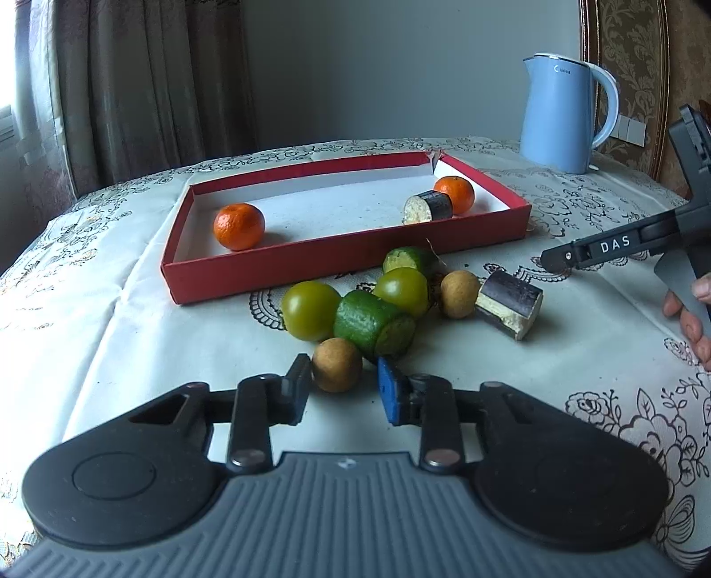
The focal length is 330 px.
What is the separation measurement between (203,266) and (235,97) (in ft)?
3.907

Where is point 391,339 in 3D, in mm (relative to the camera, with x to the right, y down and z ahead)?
(22, 28, 164)

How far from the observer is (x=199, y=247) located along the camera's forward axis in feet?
0.924

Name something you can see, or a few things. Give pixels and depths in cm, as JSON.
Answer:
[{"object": "brown longan", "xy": [337, 365], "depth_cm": 14.3}, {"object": "table", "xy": [111, 334], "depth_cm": 19.5}, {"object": "red tray", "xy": [347, 262], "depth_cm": 23.6}]

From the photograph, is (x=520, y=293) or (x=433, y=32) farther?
(x=433, y=32)

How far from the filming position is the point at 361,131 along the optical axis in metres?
1.156

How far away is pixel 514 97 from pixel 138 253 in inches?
47.70

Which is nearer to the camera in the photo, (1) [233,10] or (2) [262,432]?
(2) [262,432]

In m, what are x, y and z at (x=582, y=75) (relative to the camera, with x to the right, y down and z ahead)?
(0.433, -0.379, 0.401)

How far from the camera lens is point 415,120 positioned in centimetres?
108.9

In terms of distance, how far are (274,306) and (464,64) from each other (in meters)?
1.145

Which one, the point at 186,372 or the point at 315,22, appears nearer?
the point at 186,372

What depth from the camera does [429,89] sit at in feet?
3.314

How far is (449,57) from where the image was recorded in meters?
0.925

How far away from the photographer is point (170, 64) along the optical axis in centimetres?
67.5

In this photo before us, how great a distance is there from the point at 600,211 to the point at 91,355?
57.7cm

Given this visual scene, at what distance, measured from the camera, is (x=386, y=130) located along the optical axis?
1.133 m

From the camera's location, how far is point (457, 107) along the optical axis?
3.356 ft
